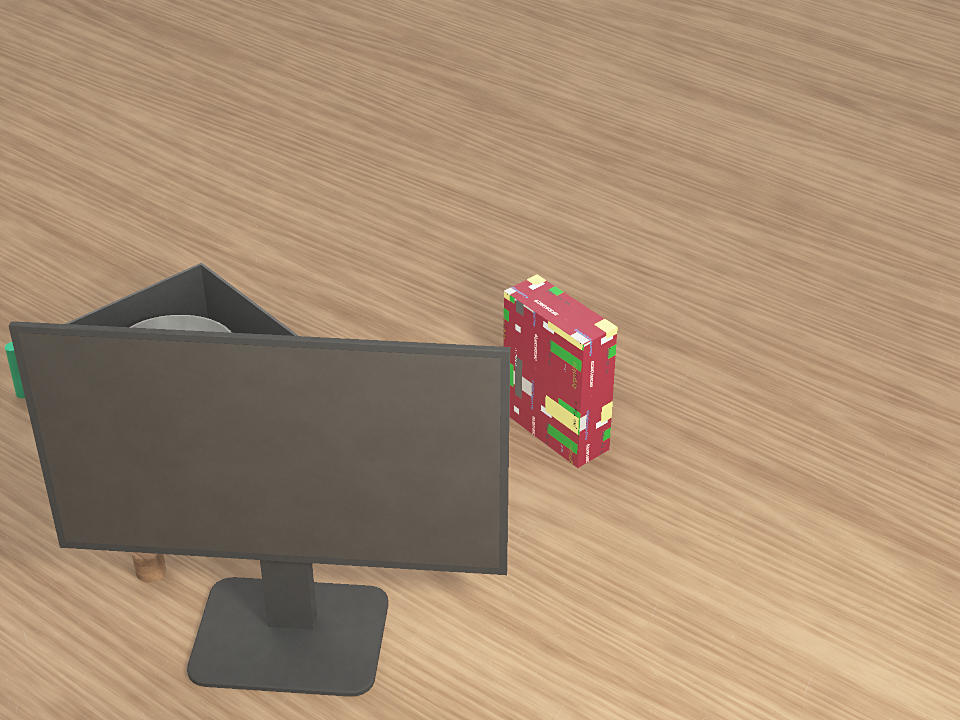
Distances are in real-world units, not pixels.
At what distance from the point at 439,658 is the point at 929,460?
0.743m

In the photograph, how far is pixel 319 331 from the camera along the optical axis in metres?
2.351

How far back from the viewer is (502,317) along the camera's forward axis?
2.378 meters

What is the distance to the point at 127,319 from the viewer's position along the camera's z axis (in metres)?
2.233

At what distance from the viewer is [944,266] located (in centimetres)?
248.5

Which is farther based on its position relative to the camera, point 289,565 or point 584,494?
point 584,494

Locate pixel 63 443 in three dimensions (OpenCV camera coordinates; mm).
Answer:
(-453, 91, 1702)

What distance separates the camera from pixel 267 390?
1.630 meters

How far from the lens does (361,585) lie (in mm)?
1923

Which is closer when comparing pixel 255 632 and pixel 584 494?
pixel 255 632

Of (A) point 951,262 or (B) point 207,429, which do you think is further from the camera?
(A) point 951,262

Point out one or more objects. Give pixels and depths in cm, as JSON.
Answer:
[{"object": "box", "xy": [560, 369], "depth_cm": 204.2}]

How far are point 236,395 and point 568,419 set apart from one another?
22.66 inches

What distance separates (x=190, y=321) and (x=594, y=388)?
1.971ft

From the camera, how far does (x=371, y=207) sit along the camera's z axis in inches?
103.32

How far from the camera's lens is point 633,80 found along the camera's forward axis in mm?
2979

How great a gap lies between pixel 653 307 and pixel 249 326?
0.617m

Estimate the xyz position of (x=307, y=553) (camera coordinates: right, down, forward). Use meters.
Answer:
(-0.195, 0.219, 1.773)
